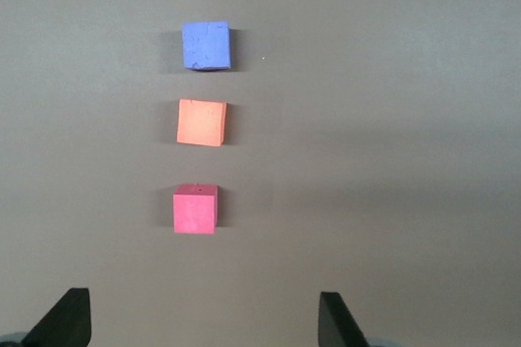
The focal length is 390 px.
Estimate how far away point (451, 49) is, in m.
0.562
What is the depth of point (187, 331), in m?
0.673
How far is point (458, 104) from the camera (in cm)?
57.7
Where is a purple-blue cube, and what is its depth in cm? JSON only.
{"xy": [206, 46], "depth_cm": 52.0}
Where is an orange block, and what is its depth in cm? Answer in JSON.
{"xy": [202, 122], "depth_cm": 53.9}
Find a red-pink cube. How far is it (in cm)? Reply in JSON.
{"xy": [195, 209], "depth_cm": 56.8}
